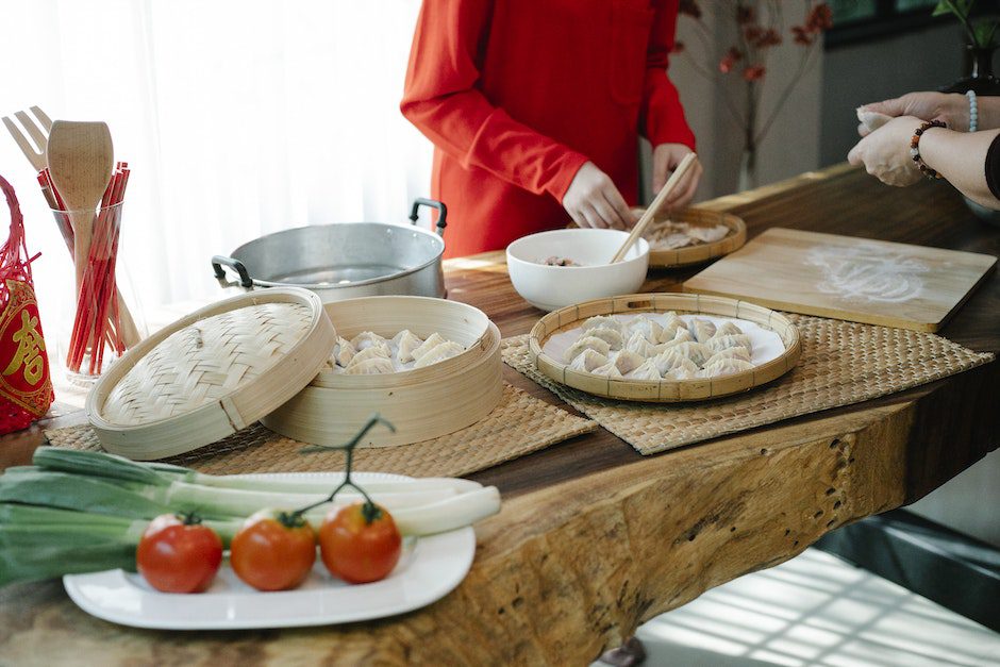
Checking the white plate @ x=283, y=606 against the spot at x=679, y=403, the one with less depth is the white plate @ x=283, y=606.
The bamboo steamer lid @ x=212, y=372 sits 1.3 m from the camera.
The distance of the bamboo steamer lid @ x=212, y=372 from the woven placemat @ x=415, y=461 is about 0.2 m.
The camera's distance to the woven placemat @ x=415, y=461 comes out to 1.3 m.
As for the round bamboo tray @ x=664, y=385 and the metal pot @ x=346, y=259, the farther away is the metal pot.
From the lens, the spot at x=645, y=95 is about 2.1 m away.
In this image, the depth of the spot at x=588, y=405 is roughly 1.4 m.
